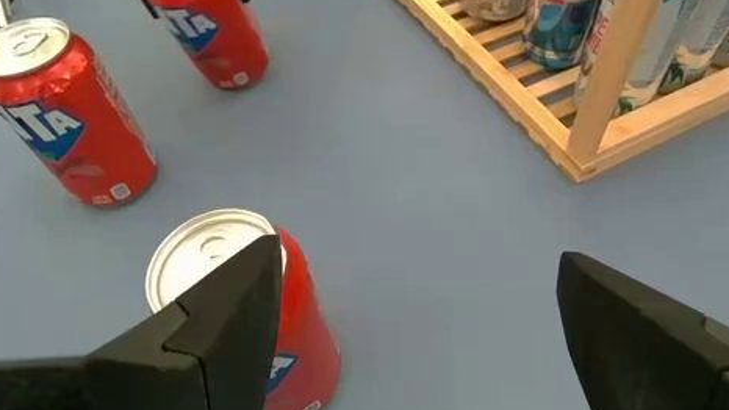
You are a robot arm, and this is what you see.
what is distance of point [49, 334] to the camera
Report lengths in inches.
12.6 inches
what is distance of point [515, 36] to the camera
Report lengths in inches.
18.0 inches
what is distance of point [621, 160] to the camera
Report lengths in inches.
14.2 inches
